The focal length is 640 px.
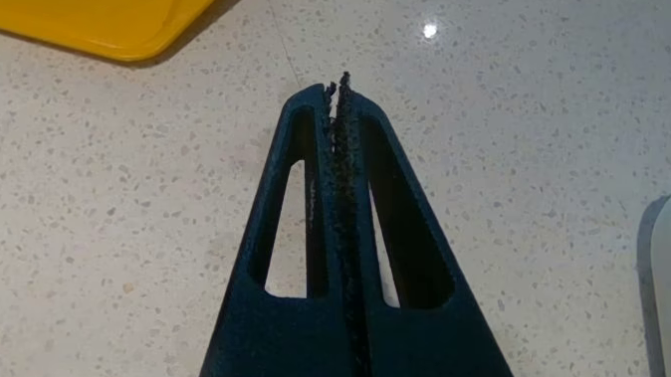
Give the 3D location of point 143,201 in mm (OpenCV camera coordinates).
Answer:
(-91, 6, 297)

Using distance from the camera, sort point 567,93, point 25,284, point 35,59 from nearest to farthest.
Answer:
point 25,284
point 35,59
point 567,93

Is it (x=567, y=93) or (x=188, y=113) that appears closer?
(x=188, y=113)

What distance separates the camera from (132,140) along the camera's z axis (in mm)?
305

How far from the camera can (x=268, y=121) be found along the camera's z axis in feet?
1.05

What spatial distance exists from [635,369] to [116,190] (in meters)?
0.26

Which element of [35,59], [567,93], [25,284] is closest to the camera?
[25,284]

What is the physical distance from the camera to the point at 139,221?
0.967ft

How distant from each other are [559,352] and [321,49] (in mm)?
188

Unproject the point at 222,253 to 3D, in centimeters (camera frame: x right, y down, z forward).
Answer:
(-5.3, 3.0, 29.8)

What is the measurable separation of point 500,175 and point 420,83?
6.3 centimetres

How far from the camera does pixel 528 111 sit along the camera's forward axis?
347 mm

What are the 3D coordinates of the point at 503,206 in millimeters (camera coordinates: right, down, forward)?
(82, 8, 328)

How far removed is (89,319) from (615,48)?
1.025ft

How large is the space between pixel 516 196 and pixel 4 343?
250 millimetres

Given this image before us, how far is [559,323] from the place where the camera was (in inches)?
12.56

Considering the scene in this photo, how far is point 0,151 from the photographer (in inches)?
11.50

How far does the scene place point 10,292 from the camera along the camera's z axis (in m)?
0.28

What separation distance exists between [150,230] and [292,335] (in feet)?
0.74

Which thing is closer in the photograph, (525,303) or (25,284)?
(25,284)

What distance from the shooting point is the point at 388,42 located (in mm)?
347

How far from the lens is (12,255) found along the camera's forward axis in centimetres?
28.1

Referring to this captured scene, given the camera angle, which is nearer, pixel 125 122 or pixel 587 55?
pixel 125 122
